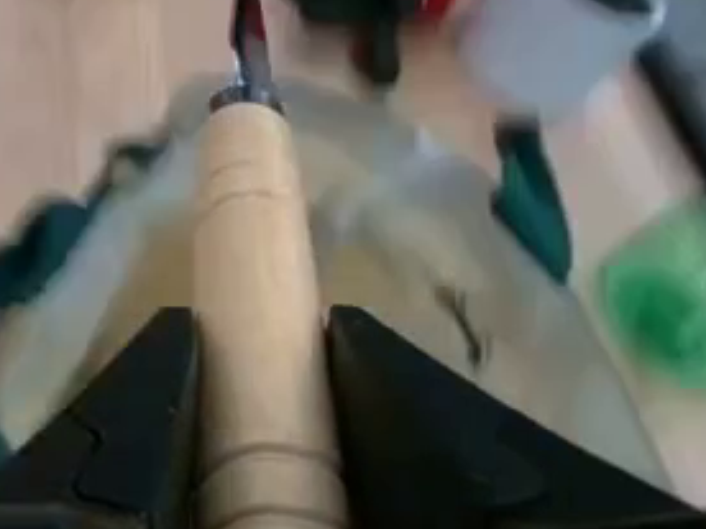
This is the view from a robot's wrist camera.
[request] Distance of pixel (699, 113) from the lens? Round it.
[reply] 58 cm
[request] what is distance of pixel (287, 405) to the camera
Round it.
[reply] 9 cm
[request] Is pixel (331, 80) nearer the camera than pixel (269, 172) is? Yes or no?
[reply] no
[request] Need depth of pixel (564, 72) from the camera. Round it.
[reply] 51 cm
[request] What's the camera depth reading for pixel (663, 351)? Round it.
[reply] 44 cm
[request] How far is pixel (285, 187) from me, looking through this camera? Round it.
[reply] 12 cm
